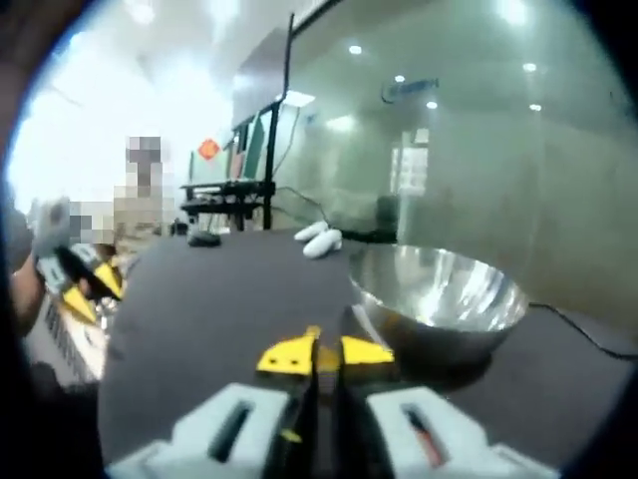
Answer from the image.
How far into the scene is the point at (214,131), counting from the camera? 282.9 centimeters.
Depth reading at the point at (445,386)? 14.2 centimeters.
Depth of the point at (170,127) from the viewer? 235.8 centimeters.
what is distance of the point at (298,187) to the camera 114.2 centimeters.
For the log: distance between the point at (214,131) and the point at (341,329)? 380.5 centimeters.
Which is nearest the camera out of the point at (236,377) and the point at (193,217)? The point at (236,377).
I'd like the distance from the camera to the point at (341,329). 23.6 centimeters.
